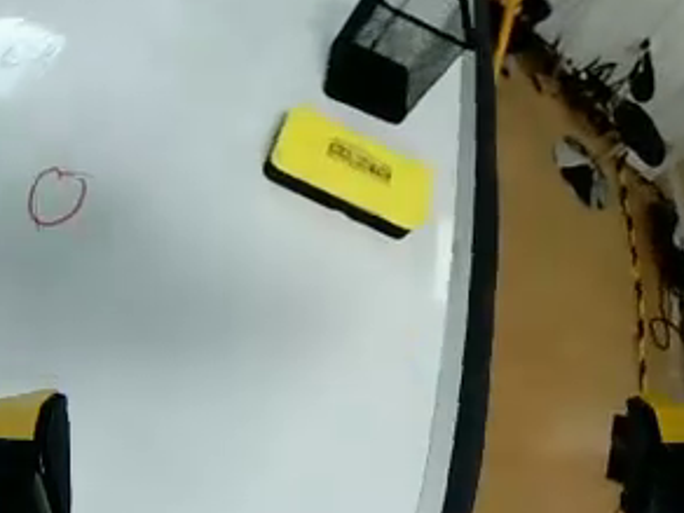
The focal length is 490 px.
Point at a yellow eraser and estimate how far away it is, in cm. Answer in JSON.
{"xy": [322, 160], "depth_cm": 31.0}
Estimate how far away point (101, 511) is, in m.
0.17
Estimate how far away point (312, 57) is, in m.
0.40
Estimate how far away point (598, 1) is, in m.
2.21
